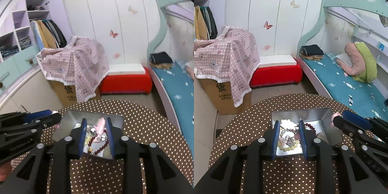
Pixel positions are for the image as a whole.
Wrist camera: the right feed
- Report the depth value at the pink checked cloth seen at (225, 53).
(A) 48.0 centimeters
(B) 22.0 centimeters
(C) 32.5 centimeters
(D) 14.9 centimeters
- (A)
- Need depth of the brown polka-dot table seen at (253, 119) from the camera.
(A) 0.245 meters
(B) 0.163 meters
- (A)
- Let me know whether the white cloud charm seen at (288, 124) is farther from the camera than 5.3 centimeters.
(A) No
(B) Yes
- (B)
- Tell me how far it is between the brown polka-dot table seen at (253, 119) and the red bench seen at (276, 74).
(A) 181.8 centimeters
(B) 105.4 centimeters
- (B)
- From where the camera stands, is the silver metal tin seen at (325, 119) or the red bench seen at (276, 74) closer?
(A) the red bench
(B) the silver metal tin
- (B)
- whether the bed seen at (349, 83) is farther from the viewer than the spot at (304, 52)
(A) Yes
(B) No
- (B)
